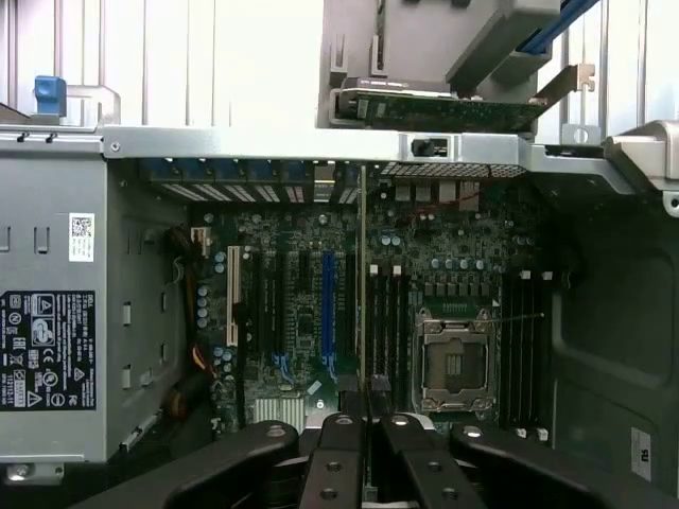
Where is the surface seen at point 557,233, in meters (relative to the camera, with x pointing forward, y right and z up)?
(0.377, 0.199, 0.024)

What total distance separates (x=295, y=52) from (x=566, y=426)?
41.6 centimetres

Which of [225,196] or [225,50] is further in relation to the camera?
[225,50]

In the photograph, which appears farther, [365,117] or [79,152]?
[365,117]

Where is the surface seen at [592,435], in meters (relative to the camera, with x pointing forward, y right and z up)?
(0.328, 0.202, -0.140)

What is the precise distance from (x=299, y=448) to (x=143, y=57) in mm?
399

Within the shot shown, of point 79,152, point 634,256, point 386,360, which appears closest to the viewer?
point 79,152

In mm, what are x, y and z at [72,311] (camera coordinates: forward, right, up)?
(221, -142, -28)

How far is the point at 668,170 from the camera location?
0.235 meters

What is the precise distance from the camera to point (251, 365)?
37.0 centimetres

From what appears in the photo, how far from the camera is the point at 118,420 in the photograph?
237 mm

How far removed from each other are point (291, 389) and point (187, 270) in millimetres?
137

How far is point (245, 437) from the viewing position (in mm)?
97

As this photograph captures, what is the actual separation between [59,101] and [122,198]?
5.9cm

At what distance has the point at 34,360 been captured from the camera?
0.219m

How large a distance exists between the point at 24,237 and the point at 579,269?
39.2 cm

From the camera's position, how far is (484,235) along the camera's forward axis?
0.381 m

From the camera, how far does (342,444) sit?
0.311 ft

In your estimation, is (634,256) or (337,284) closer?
(634,256)

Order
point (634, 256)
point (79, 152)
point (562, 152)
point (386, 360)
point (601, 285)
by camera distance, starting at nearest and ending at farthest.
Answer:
1. point (79, 152)
2. point (562, 152)
3. point (634, 256)
4. point (601, 285)
5. point (386, 360)

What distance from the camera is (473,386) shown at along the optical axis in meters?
0.378

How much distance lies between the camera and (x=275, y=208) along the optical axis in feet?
1.216

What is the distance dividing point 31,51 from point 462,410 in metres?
0.506
